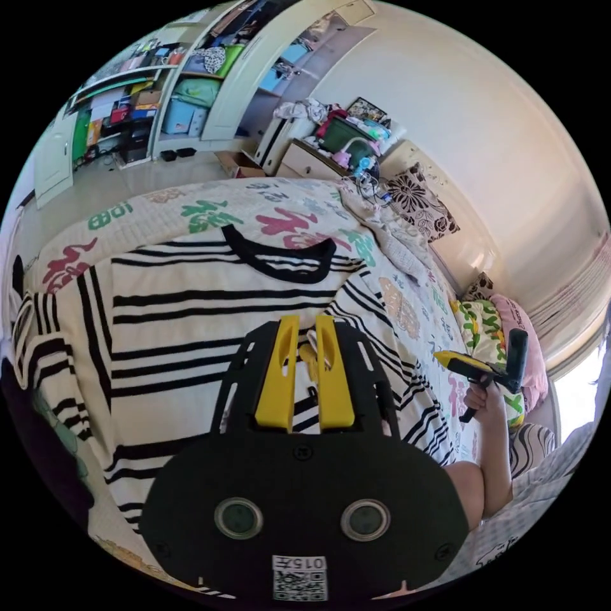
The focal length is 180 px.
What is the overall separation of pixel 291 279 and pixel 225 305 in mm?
106

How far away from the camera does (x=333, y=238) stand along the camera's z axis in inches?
15.89

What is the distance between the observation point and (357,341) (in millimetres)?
96

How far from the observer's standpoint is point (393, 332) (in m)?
0.321

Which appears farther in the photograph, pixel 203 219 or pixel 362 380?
pixel 203 219

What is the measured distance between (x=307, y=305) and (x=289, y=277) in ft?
0.158

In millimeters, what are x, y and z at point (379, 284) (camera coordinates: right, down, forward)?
(180, -67, 425)

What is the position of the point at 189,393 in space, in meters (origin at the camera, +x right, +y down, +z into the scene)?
(-0.107, 0.074, 0.131)

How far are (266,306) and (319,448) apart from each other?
0.601ft

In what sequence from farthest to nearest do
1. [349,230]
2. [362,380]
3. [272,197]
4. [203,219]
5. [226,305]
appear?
[349,230], [272,197], [203,219], [226,305], [362,380]

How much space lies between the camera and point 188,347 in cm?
14.8

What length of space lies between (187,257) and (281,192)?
1.153 feet

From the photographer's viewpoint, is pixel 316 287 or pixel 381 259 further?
pixel 381 259

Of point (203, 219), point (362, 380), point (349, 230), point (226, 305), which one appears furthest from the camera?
point (349, 230)

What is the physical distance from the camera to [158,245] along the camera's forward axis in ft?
0.577

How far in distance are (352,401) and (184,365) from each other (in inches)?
5.99

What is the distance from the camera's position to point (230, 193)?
1.013 feet

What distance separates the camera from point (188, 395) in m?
0.129

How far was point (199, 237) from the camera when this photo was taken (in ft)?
0.675

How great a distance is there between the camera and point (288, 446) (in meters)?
0.047

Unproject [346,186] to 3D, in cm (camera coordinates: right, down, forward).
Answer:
(19.8, -64.3, 77.9)

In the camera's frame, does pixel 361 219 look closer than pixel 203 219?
No

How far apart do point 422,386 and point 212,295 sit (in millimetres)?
388
